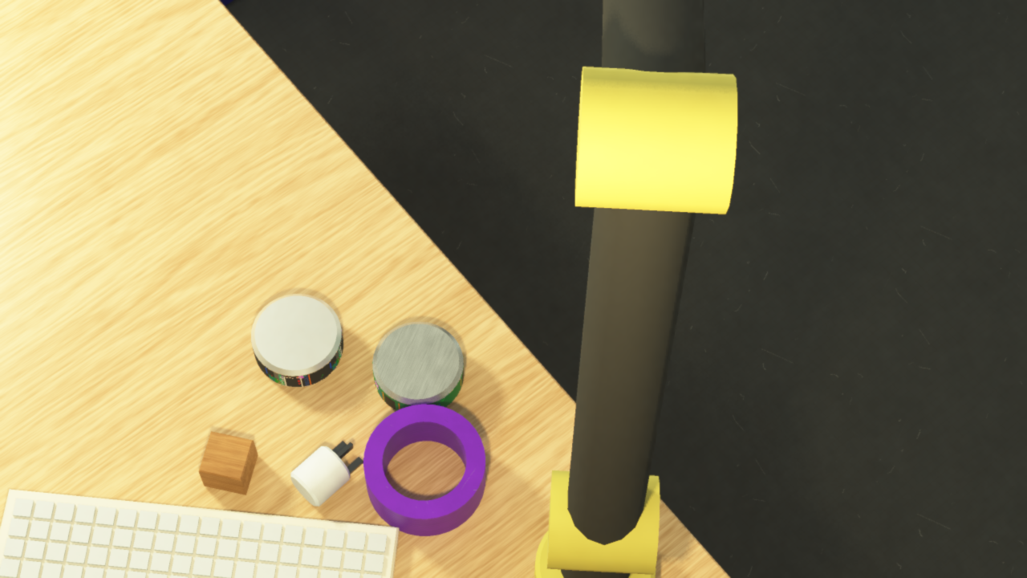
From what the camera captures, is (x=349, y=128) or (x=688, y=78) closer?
(x=688, y=78)

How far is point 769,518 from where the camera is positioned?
255.2 centimetres

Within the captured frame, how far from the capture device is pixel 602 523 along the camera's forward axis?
1.502m

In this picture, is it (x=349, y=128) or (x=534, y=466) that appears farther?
(x=349, y=128)

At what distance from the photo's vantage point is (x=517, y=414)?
1.777m

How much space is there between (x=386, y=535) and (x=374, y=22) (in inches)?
53.17

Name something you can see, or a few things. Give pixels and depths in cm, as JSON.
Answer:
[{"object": "plug", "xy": [323, 473], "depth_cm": 170.7}]

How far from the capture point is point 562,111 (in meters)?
2.830

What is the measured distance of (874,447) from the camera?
8.527 ft

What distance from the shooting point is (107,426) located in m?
1.767

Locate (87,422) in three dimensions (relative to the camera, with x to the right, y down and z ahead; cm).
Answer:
(-39.8, 12.5, 176.9)

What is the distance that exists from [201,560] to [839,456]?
115.6 centimetres

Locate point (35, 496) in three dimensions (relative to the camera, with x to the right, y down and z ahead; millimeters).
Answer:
(-435, 189, 1722)

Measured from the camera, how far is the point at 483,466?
170.3 cm

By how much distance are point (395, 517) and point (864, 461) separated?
3.510 ft

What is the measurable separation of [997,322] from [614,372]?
152.3cm

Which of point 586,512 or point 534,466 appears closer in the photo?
point 586,512

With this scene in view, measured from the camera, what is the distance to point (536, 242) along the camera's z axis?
2.733 meters
